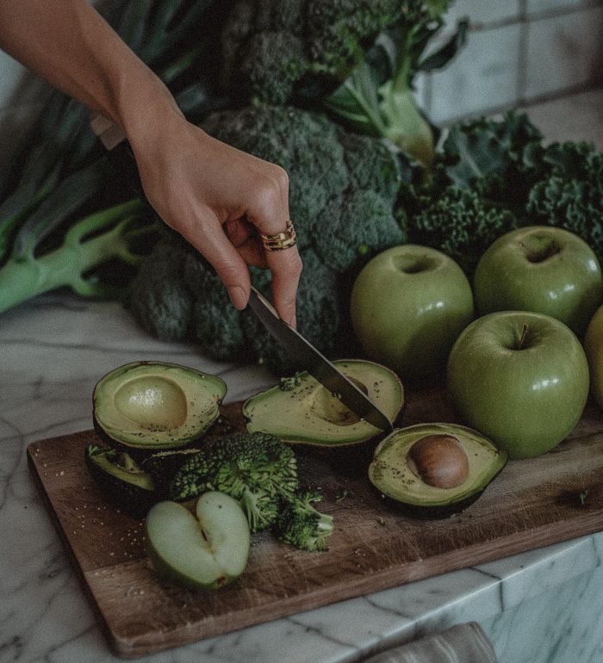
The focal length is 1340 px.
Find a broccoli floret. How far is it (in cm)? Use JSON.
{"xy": [241, 474], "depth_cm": 77.5}
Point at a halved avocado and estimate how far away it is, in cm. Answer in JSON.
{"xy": [322, 407], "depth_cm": 85.4}
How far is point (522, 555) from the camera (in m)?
0.78
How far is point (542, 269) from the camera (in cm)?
90.5
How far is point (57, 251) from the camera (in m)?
1.06
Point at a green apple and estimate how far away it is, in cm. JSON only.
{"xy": [519, 380], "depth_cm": 82.0}
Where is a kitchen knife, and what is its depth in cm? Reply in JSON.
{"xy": [318, 364], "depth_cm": 83.8}
